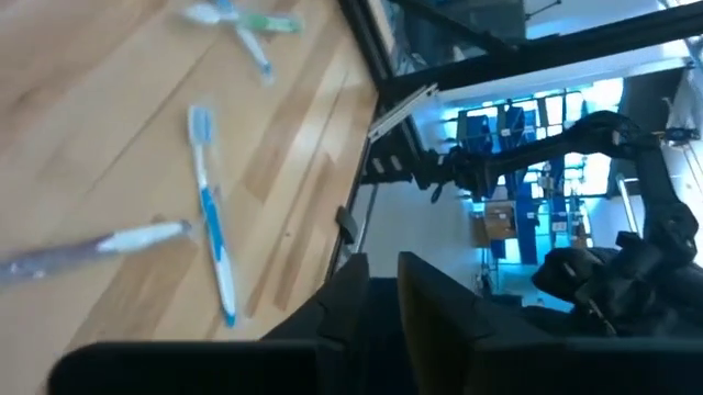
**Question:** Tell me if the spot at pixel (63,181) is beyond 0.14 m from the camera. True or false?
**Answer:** True

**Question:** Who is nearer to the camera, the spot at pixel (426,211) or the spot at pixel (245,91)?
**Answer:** The spot at pixel (245,91)

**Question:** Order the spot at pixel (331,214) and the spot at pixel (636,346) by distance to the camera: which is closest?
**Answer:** The spot at pixel (636,346)

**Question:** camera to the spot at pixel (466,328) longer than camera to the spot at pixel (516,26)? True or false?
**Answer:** False

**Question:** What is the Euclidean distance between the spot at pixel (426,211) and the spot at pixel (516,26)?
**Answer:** ~1.978 m

